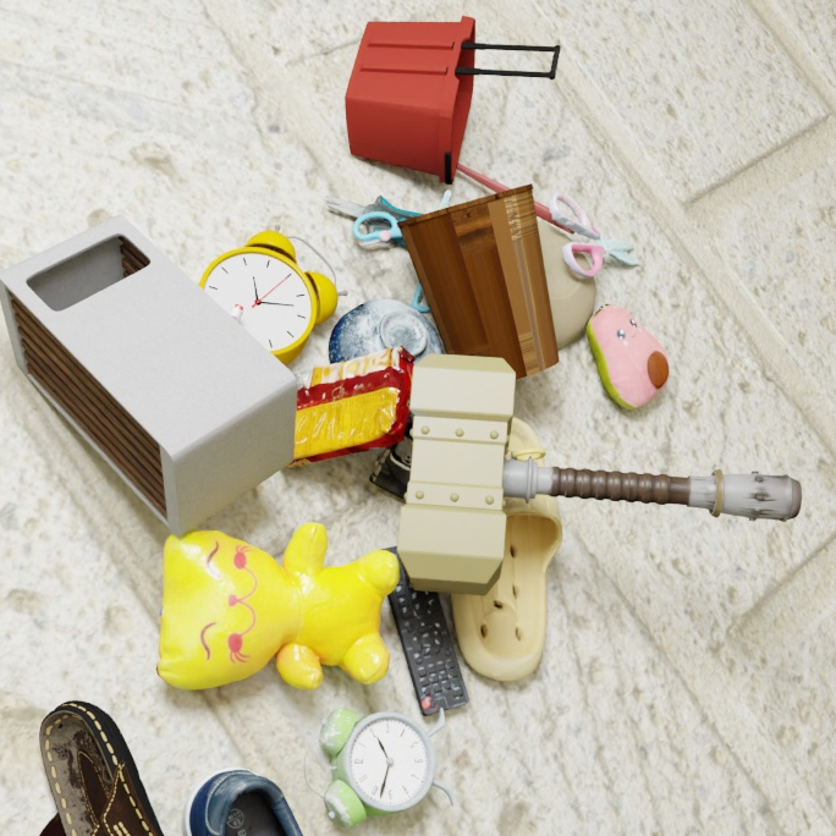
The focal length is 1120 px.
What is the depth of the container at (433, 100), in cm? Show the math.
Opposite edges: (349, 76), (555, 76)
Actual size across the line of sight ≈ 20.8 cm
Size in the image = 555 - 349 = 206 px
Depth = focal length * actual size / size in the image = 1120 * 20.8 / 206 = 113.1 cm
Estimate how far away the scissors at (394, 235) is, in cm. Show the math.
Opposite edges: (377, 198), (427, 313)
Actual size across the line of sight ≈ 12.7 cm
Size in the image = sqrt((427 - 377)^2 + (313 - 198)^2) = 125 px
Depth = focal length * actual size / size in the image = 1120 * 12.7 / 125 = 113.8 cm
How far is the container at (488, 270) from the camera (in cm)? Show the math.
Opposite edges: (468, 201), (518, 377)
Actual size across the line of sight ≈ 17.4 cm
Size in the image = sqrt((518 - 468)^2 + (377 - 201)^2) = 183 px
Depth = focal length * actual size / size in the image = 1120 * 17.4 / 183 = 106.5 cm
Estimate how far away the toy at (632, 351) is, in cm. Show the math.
Opposite edges: (588, 321), (659, 391)
Actual size across the line of sight ≈ 10.4 cm
Size in the image = sqrt((659 - 588)^2 + (391 - 321)^2) = 100 px
Depth = focal length * actual size / size in the image = 1120 * 10.4 / 100 = 116.5 cm
